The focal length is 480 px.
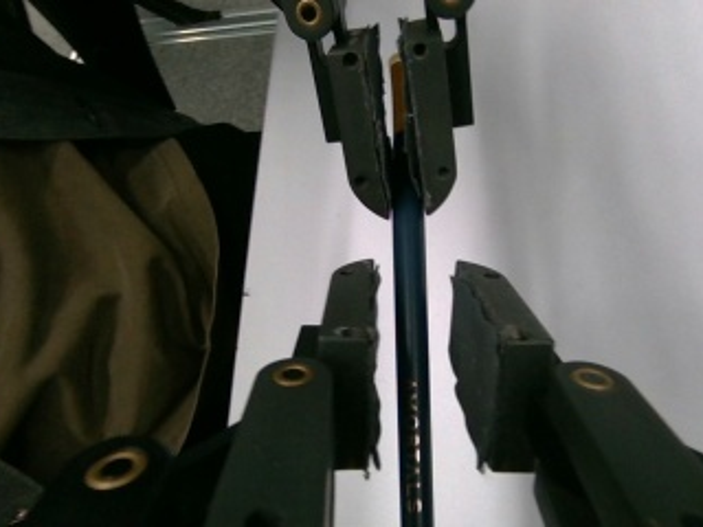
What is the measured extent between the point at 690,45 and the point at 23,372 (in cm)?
38.4

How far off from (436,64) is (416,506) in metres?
0.09

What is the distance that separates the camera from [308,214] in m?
0.23

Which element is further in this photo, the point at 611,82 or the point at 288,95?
the point at 288,95

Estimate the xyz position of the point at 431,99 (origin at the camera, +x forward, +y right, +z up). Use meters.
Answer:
(0.098, 0.017, 0.034)

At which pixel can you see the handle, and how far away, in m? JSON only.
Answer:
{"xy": [411, 330], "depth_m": 0.105}

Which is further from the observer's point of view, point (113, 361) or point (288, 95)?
point (113, 361)

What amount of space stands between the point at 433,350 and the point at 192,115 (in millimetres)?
1053

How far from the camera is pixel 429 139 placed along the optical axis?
3.99 inches

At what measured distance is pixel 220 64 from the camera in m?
1.14

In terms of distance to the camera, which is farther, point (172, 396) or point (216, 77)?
point (216, 77)

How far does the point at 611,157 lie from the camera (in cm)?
21.3

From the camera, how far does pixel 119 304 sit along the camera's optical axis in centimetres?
30.3

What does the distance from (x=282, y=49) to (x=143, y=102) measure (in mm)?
199

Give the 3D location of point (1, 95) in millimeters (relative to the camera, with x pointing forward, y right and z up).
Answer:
(323, -234, 112)

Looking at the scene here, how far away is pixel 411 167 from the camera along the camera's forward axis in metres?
0.11

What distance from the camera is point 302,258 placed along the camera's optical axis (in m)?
0.23

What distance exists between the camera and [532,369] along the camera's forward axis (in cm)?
7.0
